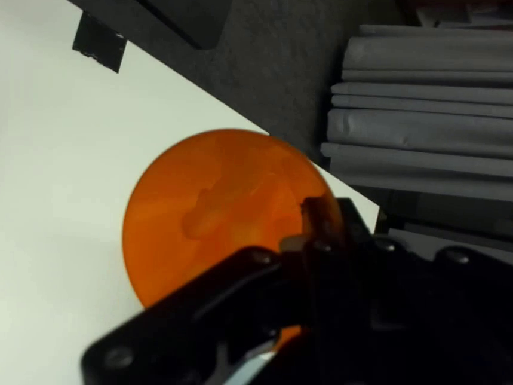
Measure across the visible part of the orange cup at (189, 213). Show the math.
Real size ≈ 8.8 cm
Edges: (121, 241), (313, 164)
Size in the image = √((313 − 121)² + (241 − 164)²) = 207 px
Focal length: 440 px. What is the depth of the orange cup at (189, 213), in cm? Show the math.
Distance from the camera = focal length × real size ÷ size in the image = 440 × 8.8 ÷ 207 = 18.7 cm
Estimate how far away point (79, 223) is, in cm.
39.1
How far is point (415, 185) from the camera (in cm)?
222.2
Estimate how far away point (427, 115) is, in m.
2.175
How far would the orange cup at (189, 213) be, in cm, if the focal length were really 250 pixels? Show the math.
Distance from the camera = focal length × real size ÷ size in the image = 250 × 8.8 ÷ 207 = 10.6 cm
